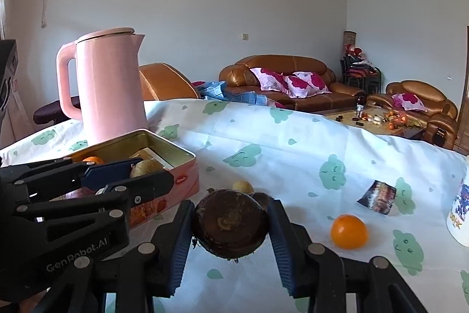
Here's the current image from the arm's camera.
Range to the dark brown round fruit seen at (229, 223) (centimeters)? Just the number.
10.3
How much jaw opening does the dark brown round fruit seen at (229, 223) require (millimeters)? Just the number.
37
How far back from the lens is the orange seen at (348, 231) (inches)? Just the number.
7.1
